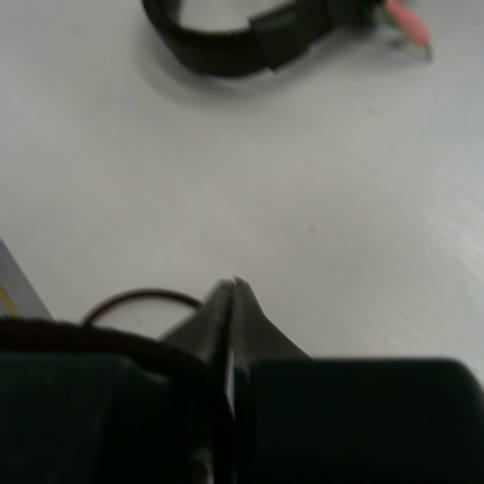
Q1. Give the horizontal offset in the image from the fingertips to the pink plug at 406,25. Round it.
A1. Right by 3 inches

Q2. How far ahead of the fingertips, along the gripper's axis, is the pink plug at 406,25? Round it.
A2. 6 inches

